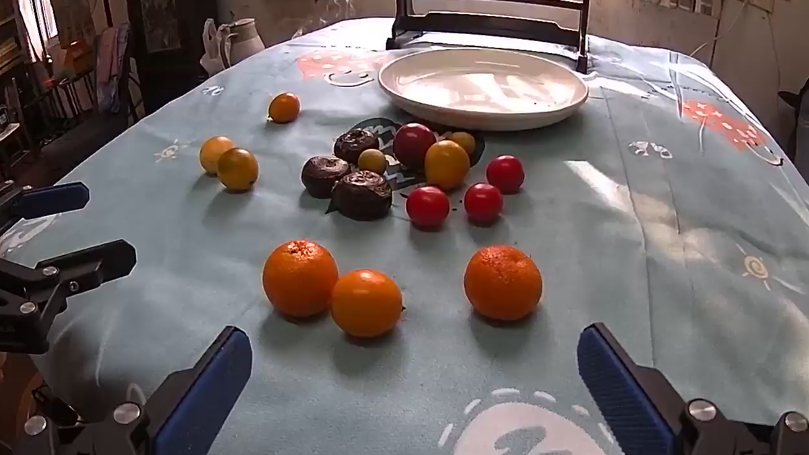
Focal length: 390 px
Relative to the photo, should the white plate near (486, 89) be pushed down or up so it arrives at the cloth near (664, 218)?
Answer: Down.
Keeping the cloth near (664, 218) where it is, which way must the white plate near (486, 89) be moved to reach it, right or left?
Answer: Right.
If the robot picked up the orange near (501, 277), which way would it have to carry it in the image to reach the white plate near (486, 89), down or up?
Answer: Up.
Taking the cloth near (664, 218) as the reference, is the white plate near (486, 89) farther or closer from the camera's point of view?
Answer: Farther.
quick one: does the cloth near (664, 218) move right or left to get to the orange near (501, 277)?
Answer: Left.
